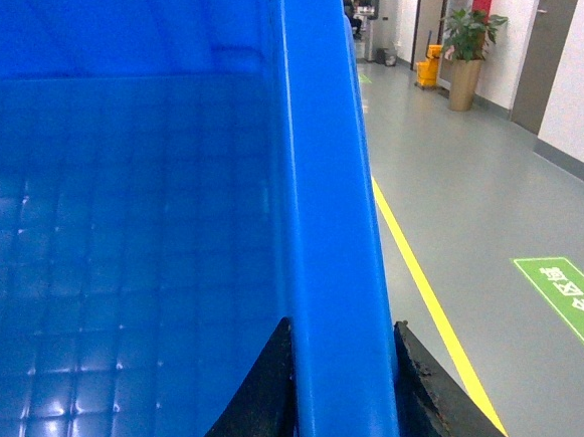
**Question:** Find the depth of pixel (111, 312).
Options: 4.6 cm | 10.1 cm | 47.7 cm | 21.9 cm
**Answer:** 21.9 cm

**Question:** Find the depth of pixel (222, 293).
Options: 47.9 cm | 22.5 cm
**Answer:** 22.5 cm

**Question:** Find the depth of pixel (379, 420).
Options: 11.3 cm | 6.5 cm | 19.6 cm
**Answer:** 6.5 cm

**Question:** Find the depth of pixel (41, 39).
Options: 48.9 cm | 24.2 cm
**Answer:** 24.2 cm

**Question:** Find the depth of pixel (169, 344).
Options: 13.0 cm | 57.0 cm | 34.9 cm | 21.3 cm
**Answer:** 21.3 cm

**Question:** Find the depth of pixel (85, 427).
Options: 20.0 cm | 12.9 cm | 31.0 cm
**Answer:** 20.0 cm

